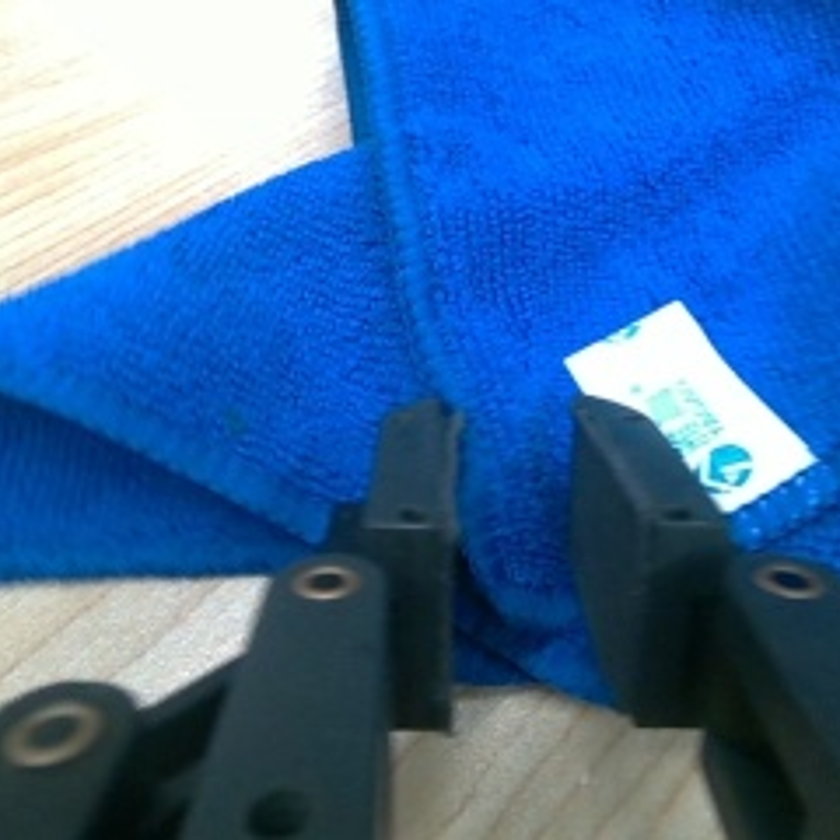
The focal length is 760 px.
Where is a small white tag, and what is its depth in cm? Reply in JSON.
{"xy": [656, 369], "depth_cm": 10.3}
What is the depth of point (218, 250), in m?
0.10
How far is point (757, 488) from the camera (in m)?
0.09
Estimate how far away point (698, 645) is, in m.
0.07
